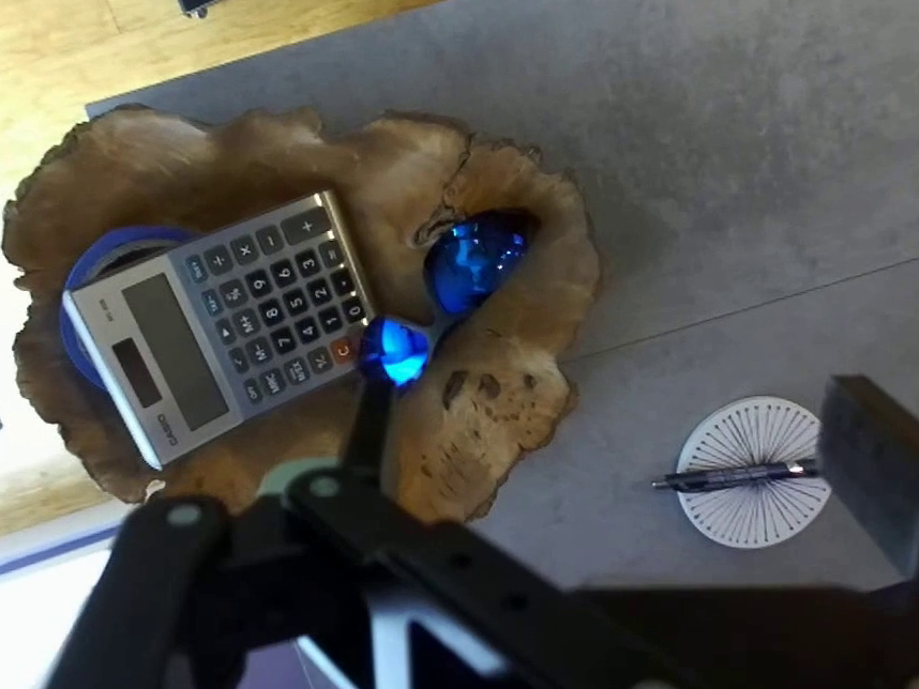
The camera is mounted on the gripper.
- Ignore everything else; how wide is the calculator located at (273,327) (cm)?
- 14.2 cm
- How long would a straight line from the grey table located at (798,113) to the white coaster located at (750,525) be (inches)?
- 10.3 in
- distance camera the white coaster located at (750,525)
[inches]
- 20.2 in
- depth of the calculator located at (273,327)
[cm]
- 42.9 cm
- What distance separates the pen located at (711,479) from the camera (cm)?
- 50.2 cm
